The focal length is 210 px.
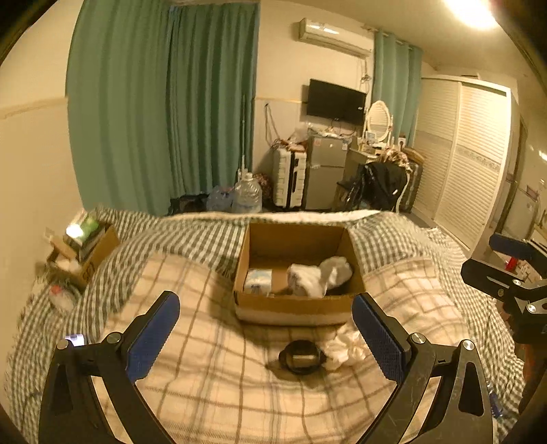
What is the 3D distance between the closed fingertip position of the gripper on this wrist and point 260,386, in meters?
0.211

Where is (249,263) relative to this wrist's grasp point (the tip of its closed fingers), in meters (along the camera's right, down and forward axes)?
(-0.037, 0.033, 0.346)

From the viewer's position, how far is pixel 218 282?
1.323 ft

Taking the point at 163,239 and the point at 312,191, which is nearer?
the point at 163,239

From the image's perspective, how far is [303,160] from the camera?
190.3 centimetres

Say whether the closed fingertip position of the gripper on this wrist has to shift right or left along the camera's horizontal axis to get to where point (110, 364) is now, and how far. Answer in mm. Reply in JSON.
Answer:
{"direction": "left", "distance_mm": 53}

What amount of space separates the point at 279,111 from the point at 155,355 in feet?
7.829

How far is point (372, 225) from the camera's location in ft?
1.843

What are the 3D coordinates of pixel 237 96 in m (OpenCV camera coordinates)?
(-0.296, -1.473, 1.900)

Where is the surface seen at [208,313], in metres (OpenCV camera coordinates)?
(-0.098, 0.136, 0.334)

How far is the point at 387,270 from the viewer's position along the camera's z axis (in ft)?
1.377

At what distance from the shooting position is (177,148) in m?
2.036

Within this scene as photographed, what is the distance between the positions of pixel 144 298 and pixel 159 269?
0.068 meters

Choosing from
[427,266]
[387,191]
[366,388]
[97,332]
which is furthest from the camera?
[387,191]

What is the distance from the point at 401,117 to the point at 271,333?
9.884 feet

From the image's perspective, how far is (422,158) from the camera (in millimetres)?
2026

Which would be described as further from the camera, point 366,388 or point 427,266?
point 427,266

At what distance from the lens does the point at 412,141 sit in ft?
7.328

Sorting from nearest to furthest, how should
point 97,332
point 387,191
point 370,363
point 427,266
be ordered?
point 370,363 < point 97,332 < point 427,266 < point 387,191

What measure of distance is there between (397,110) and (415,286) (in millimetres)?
2778

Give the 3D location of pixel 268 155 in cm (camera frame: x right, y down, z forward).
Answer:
(3.6, -88.2, 226.5)

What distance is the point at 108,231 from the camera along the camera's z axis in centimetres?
46.6

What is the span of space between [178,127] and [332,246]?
2184 mm

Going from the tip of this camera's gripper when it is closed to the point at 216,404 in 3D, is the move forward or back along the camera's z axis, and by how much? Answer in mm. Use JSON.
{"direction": "forward", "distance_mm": 57}

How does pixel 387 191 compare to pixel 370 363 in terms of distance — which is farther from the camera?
pixel 387 191

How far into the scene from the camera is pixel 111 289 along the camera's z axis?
336 mm

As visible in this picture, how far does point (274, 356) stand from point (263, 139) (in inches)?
87.97
